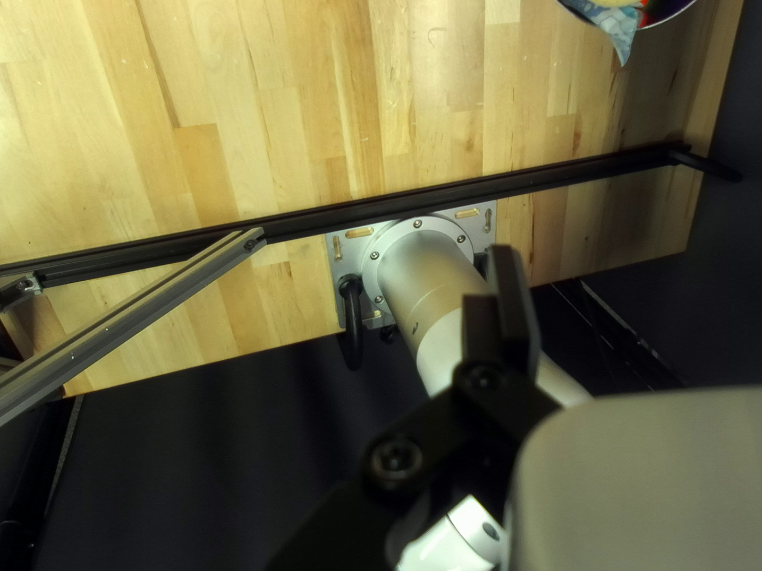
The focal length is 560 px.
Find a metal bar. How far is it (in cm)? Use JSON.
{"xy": [114, 259], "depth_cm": 49.7}
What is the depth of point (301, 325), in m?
0.614
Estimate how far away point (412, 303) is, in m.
0.478
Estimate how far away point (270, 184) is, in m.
0.523
